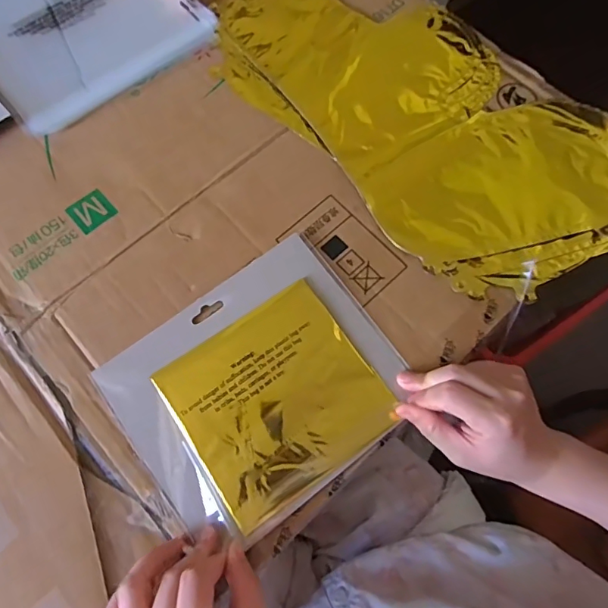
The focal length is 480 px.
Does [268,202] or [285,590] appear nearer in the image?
[268,202]

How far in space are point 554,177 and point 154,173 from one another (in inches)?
13.81

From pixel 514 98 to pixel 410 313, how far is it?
246 mm

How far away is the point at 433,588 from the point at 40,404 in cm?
35.7

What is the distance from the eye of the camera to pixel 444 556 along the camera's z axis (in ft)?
1.455

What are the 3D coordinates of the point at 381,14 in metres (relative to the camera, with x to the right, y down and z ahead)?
(0.076, -0.298, 0.494)

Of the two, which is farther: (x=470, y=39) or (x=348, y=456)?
(x=470, y=39)

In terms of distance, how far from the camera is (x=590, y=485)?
0.359 metres

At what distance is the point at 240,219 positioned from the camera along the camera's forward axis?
0.406 m

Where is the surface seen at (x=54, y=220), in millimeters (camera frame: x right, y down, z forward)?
(-214, -71, 391)

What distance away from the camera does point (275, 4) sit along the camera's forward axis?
0.487 metres

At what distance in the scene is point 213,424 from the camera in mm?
344

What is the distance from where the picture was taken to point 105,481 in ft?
1.096

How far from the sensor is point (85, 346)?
359mm

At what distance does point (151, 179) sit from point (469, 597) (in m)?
0.443

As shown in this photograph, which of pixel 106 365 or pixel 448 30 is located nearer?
pixel 106 365

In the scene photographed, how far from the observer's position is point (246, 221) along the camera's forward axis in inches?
15.97

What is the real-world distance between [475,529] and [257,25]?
1.728ft

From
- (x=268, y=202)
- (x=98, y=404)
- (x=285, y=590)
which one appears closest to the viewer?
(x=98, y=404)

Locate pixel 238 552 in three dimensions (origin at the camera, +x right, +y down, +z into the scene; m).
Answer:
(-0.043, 0.157, 0.311)

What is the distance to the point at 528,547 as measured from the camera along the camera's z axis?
0.438 meters

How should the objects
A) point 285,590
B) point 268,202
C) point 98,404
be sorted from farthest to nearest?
1. point 285,590
2. point 268,202
3. point 98,404

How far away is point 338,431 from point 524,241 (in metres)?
0.228
